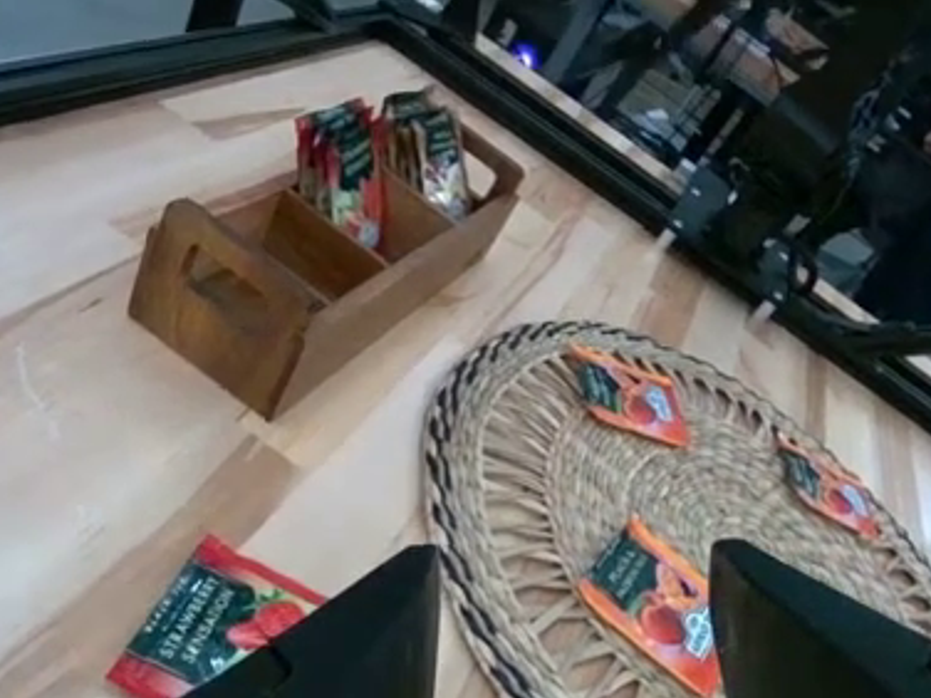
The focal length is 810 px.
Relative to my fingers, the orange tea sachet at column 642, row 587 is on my right.
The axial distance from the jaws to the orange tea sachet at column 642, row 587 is 23.8 cm.
